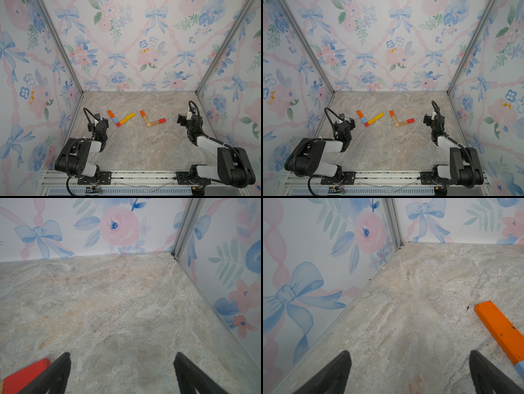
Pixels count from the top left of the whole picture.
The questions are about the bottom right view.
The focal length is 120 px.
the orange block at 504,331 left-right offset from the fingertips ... Right by 13cm
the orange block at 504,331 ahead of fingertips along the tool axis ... 7cm
